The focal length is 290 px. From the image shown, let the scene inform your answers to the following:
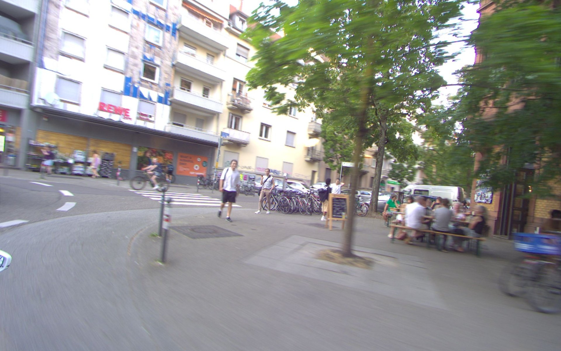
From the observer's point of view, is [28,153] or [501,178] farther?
[28,153]

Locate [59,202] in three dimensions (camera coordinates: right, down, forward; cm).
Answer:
(-660, 55, 855)

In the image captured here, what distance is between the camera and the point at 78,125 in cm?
1874

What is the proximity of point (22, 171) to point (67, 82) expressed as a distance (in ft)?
19.2

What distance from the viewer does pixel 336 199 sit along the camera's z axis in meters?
9.16

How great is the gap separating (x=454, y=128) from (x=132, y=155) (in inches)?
816

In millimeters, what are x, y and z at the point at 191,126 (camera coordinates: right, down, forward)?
(-8071, -4862, 25746)

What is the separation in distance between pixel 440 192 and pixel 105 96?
24840 mm

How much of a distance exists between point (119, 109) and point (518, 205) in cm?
2143

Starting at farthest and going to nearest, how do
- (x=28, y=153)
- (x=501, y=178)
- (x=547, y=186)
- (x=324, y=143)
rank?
(x=324, y=143), (x=28, y=153), (x=501, y=178), (x=547, y=186)

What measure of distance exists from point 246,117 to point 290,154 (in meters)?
7.40

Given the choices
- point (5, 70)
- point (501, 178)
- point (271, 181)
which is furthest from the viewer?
point (5, 70)

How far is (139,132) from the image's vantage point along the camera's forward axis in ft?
65.3

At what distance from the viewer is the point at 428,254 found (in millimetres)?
6969

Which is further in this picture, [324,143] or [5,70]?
[324,143]

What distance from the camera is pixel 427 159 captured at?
3551cm

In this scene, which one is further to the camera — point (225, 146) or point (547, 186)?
point (225, 146)

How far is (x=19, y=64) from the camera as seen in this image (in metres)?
17.6

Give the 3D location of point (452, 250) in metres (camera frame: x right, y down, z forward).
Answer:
(4.57, 1.73, 7.74)

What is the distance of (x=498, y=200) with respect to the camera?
11323 millimetres

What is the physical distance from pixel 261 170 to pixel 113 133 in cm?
1412

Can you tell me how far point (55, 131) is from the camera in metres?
17.9

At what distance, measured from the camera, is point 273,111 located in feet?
22.1
